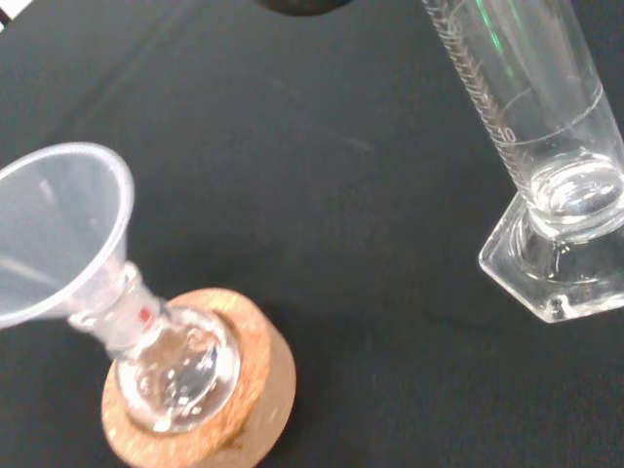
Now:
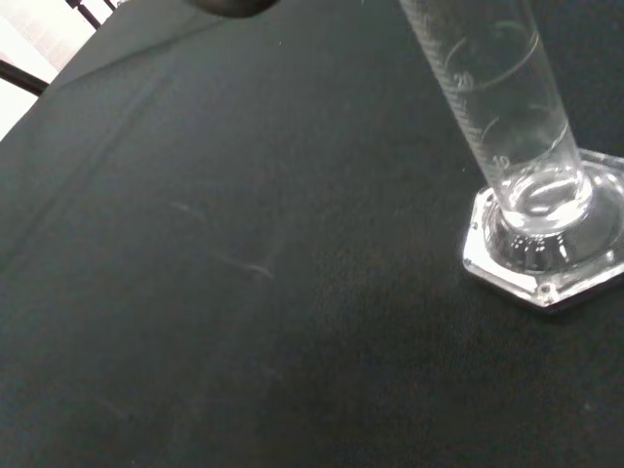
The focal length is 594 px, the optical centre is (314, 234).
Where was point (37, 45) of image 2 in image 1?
out of view
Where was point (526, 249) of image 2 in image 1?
moved
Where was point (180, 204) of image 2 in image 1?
[275, 80]
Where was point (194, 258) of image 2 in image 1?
[294, 127]
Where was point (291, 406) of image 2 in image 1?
[391, 240]
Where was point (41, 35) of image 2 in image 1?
out of view
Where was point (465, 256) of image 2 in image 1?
moved
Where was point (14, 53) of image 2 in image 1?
out of view
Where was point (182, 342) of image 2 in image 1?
[291, 189]
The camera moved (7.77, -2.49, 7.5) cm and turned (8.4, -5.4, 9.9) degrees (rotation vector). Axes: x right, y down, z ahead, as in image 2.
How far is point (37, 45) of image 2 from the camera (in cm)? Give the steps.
In image 1: out of view, so can't triangulate
Estimated depth ≈ 268.1 cm
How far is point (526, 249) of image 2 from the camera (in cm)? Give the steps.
In image 1: it moved, so can't triangulate
Estimated depth ≈ 19.0 cm
